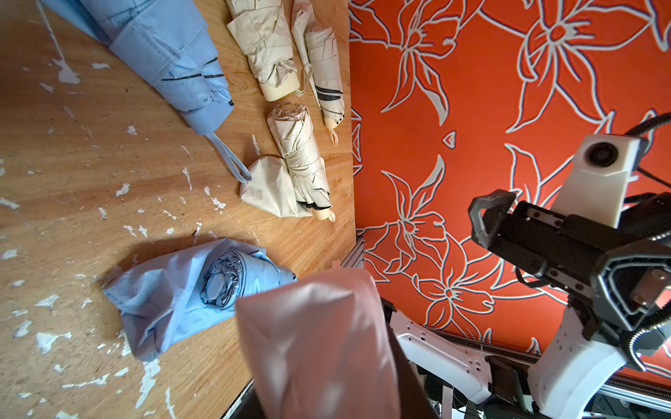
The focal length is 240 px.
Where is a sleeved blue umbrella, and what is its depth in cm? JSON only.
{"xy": [154, 32], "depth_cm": 16.1}
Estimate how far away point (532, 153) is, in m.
0.57
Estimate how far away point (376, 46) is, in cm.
65.3
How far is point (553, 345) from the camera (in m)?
0.33
